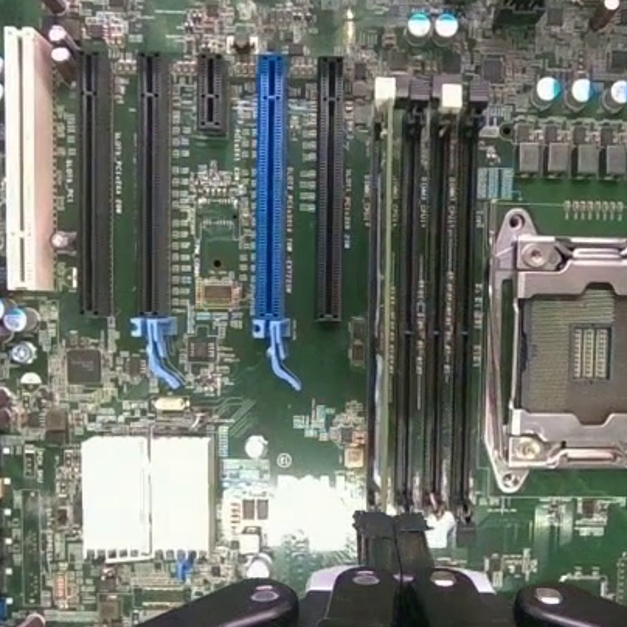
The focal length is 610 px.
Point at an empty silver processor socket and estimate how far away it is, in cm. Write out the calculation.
Location: (595, 351)
Edge pixels: (595, 238), (595, 467)
Size in the image = 467 - 238 = 229 px
True size ≈ 8.3 cm
Depth = focal length · true size / size in the image = 610 · 8.3 / 229 = 22.1 cm
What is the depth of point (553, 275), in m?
0.213
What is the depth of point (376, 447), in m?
0.221
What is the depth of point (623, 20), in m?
0.218
